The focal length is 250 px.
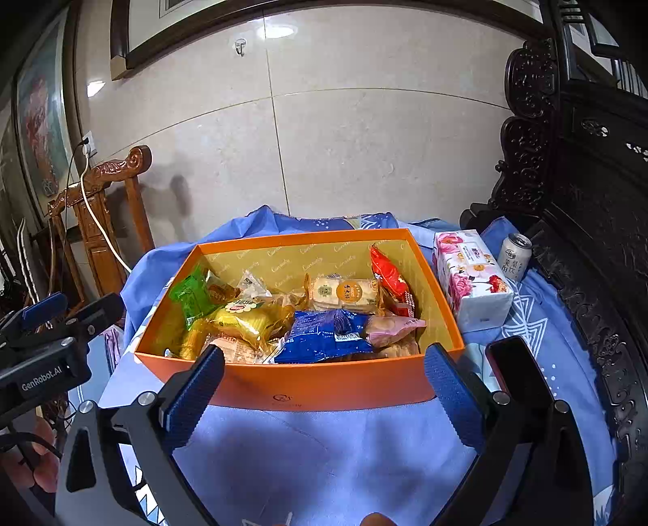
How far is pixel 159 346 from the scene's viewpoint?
0.25 metres

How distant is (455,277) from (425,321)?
0.09m

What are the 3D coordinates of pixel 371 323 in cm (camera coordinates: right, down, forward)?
(5.4, 5.6, 29.0)

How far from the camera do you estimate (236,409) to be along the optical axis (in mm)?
274

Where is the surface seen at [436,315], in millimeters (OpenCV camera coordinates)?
(123, 44, 254)

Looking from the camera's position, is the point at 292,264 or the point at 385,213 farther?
the point at 385,213

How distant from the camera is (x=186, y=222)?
2.022 feet

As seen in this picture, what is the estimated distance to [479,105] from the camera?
345 mm

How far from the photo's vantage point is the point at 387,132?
42.6 centimetres

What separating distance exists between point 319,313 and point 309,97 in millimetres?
406

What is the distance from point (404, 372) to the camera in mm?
203

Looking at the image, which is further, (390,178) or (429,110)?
(390,178)

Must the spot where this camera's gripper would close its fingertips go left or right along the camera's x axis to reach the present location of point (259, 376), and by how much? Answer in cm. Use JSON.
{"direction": "left", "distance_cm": 5.9}

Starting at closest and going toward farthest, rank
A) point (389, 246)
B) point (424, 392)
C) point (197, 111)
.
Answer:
point (424, 392), point (389, 246), point (197, 111)

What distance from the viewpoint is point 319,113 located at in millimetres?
418

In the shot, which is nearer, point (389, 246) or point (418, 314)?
point (418, 314)

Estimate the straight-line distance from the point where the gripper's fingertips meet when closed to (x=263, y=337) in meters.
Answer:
0.15

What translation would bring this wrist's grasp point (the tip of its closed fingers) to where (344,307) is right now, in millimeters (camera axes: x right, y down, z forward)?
(23, 2, 176)

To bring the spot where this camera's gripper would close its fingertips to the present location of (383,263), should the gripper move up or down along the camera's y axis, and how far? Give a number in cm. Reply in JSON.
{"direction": "up", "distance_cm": 5.3}

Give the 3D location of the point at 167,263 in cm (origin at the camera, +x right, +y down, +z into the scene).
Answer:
(-38.0, -3.0, 51.5)

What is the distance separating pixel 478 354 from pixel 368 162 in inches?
16.05

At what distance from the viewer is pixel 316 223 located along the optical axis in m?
0.57

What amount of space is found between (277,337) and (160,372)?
0.15 metres

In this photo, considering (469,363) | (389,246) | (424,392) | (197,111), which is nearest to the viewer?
(424,392)

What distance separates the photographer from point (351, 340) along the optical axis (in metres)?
0.23

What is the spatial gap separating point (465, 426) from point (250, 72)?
58.8 cm

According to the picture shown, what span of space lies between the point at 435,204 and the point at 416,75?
0.946 feet
